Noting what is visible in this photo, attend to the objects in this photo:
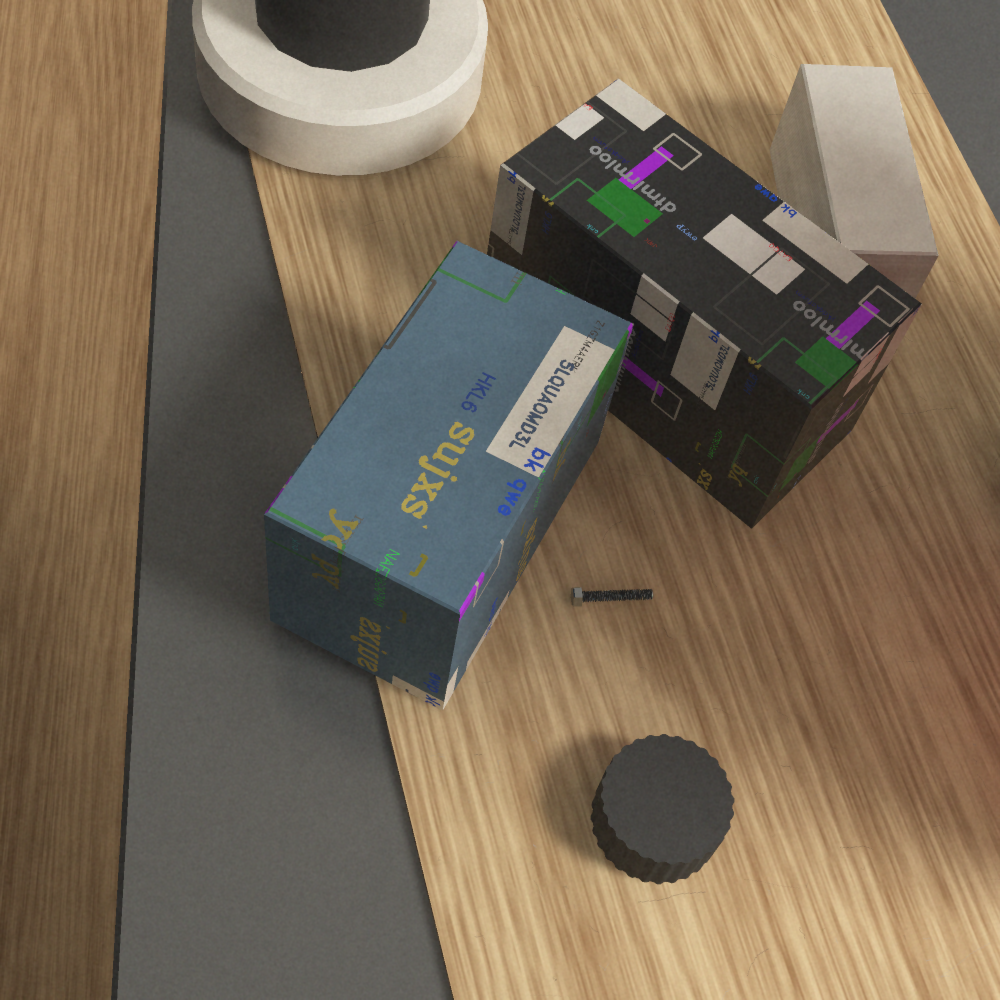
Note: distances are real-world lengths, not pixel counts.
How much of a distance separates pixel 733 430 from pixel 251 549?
166 millimetres

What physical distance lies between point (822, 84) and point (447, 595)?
27.5 centimetres

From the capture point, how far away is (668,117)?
53.0 centimetres

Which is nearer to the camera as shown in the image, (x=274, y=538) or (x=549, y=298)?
(x=274, y=538)

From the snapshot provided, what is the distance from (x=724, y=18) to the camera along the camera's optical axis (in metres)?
0.670

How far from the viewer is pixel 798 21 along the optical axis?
67.4cm

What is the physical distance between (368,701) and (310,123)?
221 mm

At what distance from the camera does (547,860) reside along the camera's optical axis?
47.4cm

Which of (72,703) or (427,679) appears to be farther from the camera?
(72,703)

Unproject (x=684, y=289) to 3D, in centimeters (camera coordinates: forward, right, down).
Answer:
(49.2, 5.9, -6.7)

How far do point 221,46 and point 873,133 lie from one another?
0.247 metres

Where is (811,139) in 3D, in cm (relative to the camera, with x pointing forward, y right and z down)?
(57.8, 11.7, -13.5)

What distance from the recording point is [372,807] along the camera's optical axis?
479 mm

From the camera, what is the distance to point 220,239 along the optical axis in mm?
585

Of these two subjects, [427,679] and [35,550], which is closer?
[427,679]

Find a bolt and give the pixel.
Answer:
[608, 595]

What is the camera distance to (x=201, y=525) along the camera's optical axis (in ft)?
1.715

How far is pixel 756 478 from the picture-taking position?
0.519 metres
